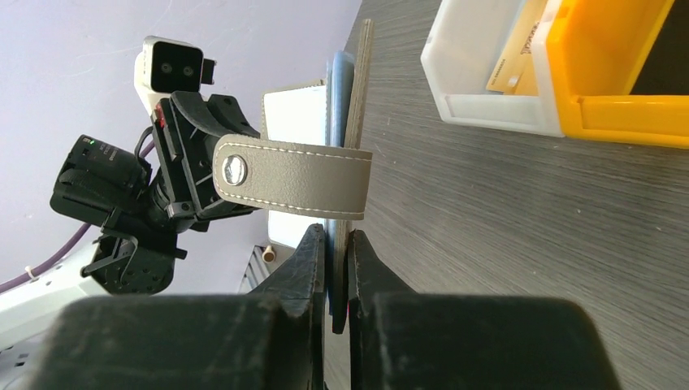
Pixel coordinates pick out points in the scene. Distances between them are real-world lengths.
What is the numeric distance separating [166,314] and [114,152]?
331 mm

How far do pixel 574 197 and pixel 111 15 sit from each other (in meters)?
0.68

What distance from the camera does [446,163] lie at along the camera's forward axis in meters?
0.36

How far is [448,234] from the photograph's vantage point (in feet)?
1.09

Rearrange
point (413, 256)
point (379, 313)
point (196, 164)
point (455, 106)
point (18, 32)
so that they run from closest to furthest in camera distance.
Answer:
point (379, 313), point (196, 164), point (455, 106), point (413, 256), point (18, 32)

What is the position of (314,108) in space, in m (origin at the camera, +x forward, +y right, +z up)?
(0.201, -0.018, 0.050)

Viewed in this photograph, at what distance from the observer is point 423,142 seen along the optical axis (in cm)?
39.8

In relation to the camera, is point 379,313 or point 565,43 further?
point 565,43

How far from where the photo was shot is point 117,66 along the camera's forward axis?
1.900 ft

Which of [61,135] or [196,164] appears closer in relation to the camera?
[196,164]

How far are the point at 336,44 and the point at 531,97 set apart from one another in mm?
551

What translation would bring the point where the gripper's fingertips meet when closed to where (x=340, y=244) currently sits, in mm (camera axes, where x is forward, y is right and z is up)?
(-35, 1, 1)

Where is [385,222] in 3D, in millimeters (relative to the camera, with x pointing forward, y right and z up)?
(420, 46, -31)

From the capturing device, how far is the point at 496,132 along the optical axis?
315mm

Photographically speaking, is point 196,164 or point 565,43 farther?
point 196,164

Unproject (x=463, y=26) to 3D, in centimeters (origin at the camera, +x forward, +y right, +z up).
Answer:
(30.5, 10.2, 14.8)

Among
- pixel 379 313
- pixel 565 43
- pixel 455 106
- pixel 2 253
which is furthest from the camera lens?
pixel 2 253

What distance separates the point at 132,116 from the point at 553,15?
25.29 inches

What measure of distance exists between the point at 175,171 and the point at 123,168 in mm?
75

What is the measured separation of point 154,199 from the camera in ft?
1.02

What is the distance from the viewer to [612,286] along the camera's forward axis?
21.3cm

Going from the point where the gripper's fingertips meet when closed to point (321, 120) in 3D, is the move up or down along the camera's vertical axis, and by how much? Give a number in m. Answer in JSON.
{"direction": "up", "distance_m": 0.059}

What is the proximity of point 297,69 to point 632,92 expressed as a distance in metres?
0.58

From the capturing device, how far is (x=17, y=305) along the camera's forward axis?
0.33m

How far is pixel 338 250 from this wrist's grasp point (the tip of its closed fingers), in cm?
3.7

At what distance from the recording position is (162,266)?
1.117ft

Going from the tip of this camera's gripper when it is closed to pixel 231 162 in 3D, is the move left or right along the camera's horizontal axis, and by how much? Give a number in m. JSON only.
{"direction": "left", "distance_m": 0.034}
